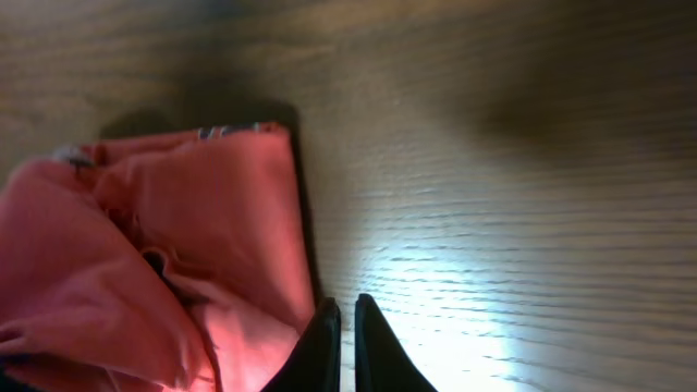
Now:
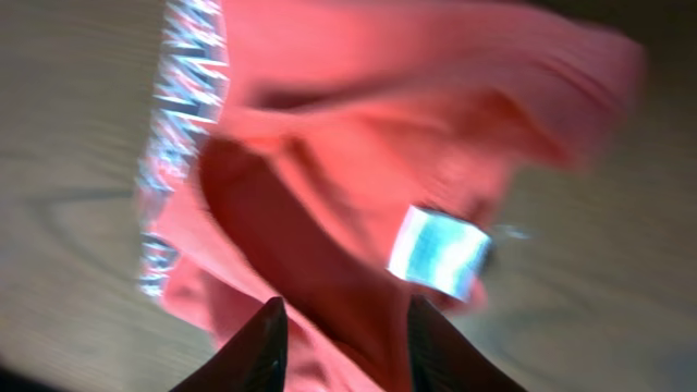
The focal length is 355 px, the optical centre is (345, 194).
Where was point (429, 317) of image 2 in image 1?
on the gripper
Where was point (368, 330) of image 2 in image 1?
out of view
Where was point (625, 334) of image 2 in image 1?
out of view
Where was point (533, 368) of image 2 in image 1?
out of view
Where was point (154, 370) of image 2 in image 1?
out of view
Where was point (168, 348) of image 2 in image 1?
out of view
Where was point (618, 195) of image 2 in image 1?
[582, 271]
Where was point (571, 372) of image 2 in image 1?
out of view
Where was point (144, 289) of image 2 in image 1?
out of view
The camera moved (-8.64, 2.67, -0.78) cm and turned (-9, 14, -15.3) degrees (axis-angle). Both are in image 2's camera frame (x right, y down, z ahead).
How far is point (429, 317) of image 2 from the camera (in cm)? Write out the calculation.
Match in image 1: it moves with the camera, so can't triangulate
Depth by eye ≈ 8.0 cm
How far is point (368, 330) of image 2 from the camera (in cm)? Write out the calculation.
Match in image 1: out of view, so can't triangulate
Depth by eye ≈ 21.2 cm
